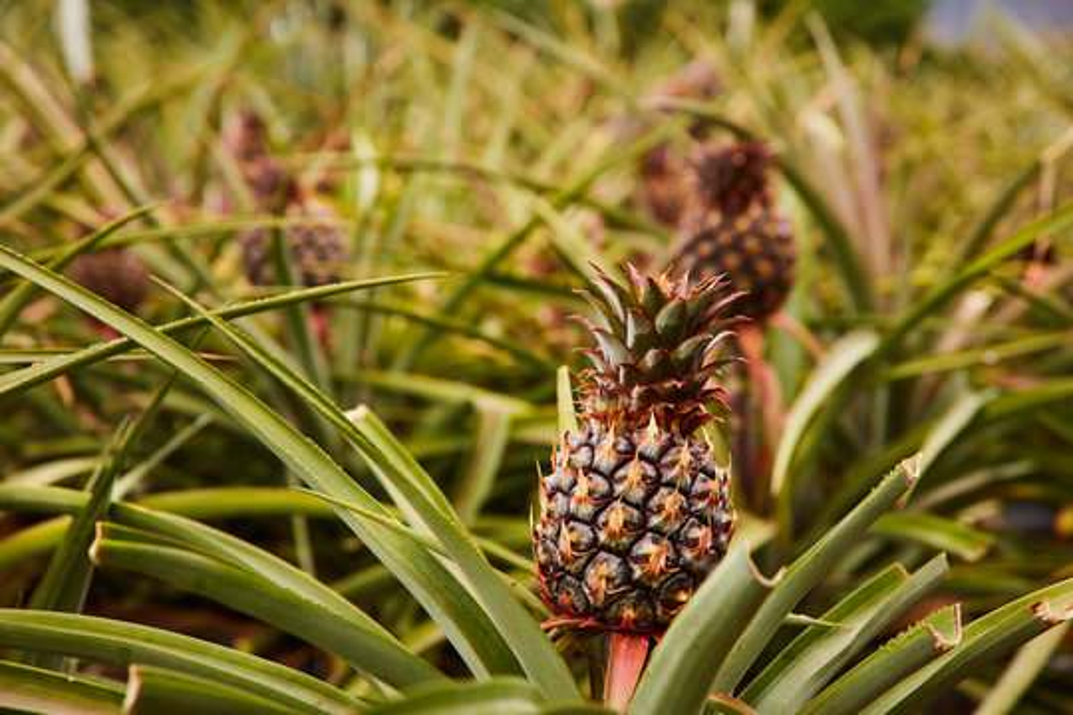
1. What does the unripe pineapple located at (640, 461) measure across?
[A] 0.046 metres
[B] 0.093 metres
[B]
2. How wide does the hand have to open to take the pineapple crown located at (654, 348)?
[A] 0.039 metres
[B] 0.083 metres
[B]
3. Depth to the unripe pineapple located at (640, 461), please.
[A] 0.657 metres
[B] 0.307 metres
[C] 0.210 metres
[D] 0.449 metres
[A]
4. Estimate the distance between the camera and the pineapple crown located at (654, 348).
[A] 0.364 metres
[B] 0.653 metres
[B]
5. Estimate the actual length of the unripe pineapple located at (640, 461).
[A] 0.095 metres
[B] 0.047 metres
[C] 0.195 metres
[C]
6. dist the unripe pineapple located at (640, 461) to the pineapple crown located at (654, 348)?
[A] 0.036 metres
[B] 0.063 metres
[B]
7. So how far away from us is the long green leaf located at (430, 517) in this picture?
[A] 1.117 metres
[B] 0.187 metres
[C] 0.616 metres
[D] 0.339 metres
[C]
